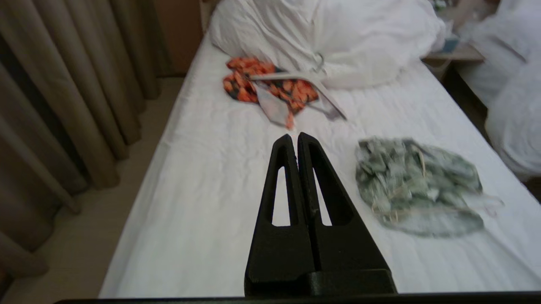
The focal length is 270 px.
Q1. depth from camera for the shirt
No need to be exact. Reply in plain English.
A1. Along the camera's viewing axis, the shirt is 76 cm out.

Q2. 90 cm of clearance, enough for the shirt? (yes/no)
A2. yes

